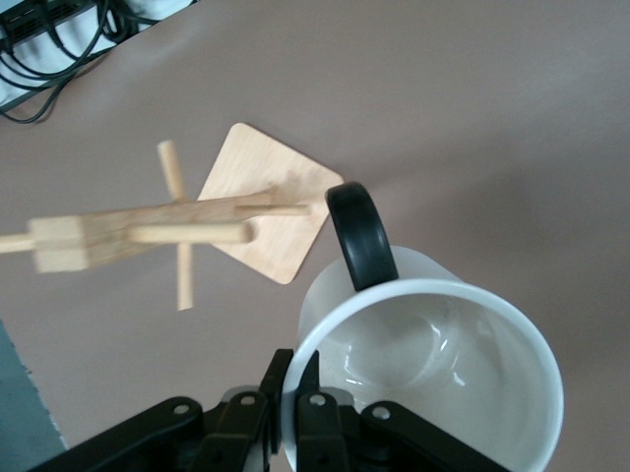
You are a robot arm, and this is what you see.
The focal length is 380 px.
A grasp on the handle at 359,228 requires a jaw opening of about 0.6 inches.
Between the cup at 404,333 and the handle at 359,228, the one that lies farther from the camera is the cup.
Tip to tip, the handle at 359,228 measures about 1.5 inches.
